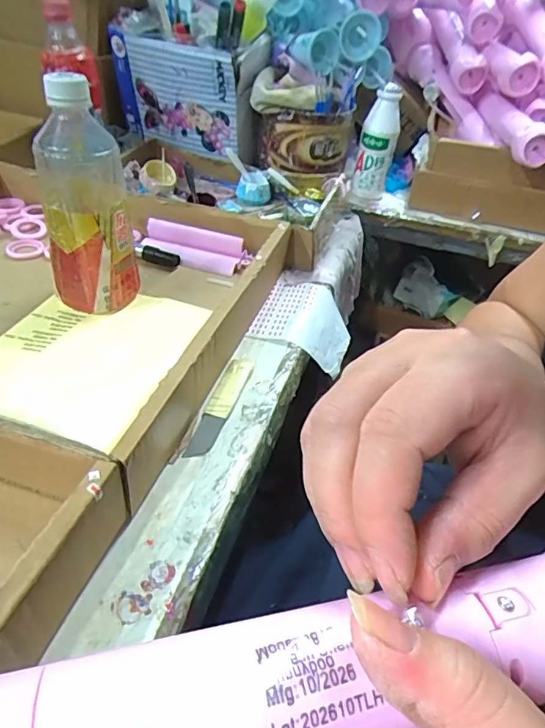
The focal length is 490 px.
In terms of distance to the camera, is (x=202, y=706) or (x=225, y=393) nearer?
(x=202, y=706)

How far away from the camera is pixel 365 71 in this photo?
687mm

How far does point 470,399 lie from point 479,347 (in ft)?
0.065

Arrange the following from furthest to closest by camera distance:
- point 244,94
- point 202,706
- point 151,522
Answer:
point 244,94, point 151,522, point 202,706

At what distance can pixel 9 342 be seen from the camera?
39.8 cm

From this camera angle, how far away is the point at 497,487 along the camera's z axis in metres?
0.148

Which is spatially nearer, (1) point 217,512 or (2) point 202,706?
(2) point 202,706

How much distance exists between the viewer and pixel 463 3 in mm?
682

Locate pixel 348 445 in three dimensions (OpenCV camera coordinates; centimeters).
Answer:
(2.2, 2.4, 14.2)

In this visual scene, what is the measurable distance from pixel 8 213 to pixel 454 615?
1.989ft

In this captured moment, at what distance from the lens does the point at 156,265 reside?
523 millimetres

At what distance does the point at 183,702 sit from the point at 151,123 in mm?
722

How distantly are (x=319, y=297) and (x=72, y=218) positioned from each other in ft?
0.818

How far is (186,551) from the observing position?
0.954 feet

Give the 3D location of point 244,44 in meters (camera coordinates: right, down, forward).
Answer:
(-0.035, -0.397, 0.609)

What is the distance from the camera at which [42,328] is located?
0.417 meters

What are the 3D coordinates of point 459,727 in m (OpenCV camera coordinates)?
(0.040, 0.077, 0.105)

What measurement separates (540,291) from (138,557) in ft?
0.955

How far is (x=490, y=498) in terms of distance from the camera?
0.480ft

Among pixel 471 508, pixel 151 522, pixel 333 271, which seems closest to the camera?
pixel 471 508

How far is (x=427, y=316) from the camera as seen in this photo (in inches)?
37.51

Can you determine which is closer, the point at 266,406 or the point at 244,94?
the point at 266,406

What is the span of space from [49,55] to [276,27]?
0.323 m
